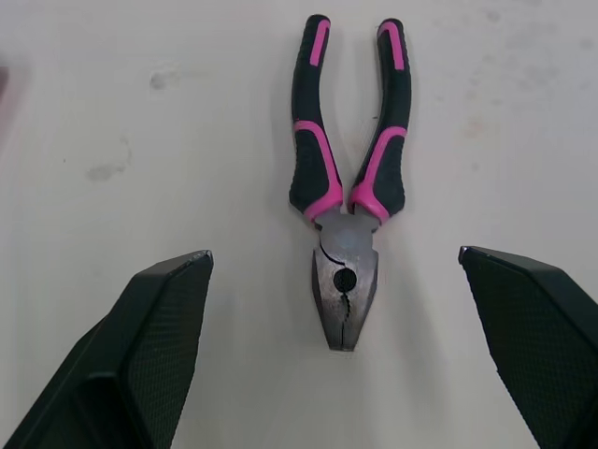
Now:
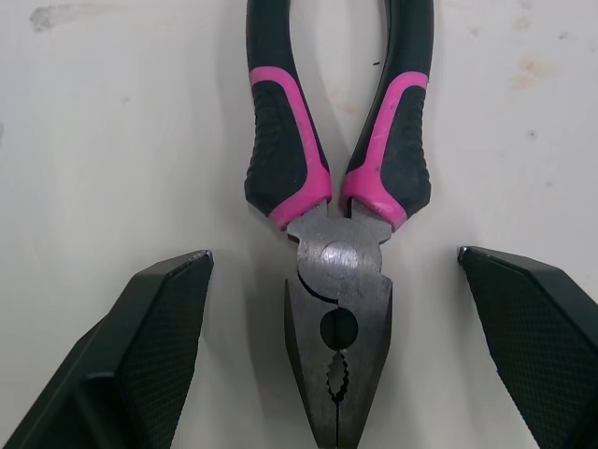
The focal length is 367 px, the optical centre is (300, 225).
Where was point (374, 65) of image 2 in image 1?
[373, 118]
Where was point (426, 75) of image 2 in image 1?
[405, 128]
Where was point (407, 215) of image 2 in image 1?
[389, 215]
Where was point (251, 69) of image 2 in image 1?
[294, 122]
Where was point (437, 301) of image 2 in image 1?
[408, 270]
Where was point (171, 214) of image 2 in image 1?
[240, 211]
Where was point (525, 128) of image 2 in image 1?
[470, 163]
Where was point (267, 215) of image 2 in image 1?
[303, 212]
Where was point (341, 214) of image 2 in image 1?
[348, 212]
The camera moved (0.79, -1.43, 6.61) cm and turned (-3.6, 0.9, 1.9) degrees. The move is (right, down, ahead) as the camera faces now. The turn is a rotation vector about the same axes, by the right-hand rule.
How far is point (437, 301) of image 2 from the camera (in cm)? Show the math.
Same point in image 1: (408, 270)
Lens distortion: small
Without the rotation = (408, 270) rotated by (3.6, -0.9, -1.9) degrees = (402, 243)
Parallax in y = 243 − 301 = -58 px
Pixels from centre = 243 − 225 = 18 px
Depth = (focal length × move down − pixels from centre × move ahead) ÷ parallax = (367 × (-1.43) − 18 × 6.61) ÷ (-58) = (-524.81 − 118.98) ÷ (-58) = -643.79 ÷ (-58) = 11.1 cm
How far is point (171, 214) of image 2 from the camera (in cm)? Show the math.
Same point in image 1: (240, 211)
Lens distortion: small
Without the rotation = (240, 211) rotated by (3.6, -0.9, -1.9) degrees = (233, 190)
Parallax in x = 233 − 171 = 62 px
Pixels from centre = 233 − 300 = -67 px
Depth = (focal length × move right − pixels from centre × move ahead) ÷ parallax = (367 × 0.79 − (-67) × 6.61) ÷ 62 = (289.93 − (-442.87)) ÷ 62 = 732.8 ÷ 62 = 11.8 cm
